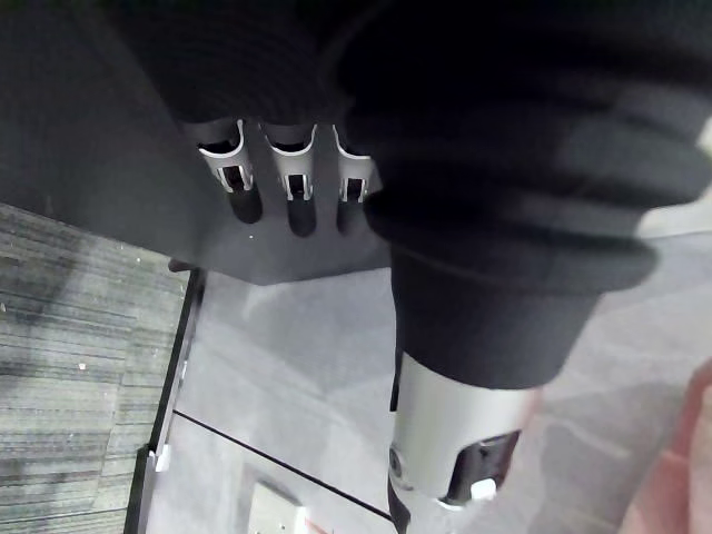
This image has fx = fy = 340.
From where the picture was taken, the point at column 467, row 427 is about 8.8 centimeters away.
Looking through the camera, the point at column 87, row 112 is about 11.9 centimeters away.
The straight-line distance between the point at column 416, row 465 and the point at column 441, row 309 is 5.7 centimeters.
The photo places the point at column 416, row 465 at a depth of 10.0 centimeters.
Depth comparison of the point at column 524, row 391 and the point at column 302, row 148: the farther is the point at column 302, row 148.
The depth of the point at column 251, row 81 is 6.1 centimeters.
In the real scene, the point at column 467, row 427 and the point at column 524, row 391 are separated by 1.9 centimeters, point to point.
